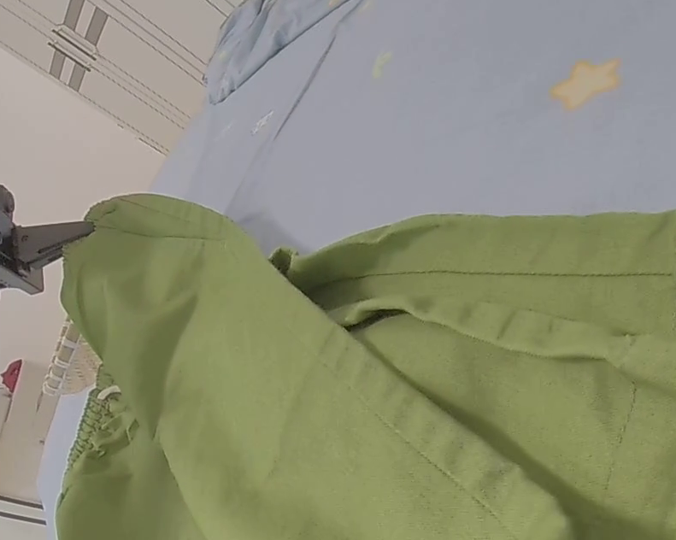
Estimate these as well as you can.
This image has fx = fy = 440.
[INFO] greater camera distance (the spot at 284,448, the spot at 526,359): spot at 284,448
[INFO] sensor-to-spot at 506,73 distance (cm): 22
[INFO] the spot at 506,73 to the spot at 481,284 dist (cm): 14
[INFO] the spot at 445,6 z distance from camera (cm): 35
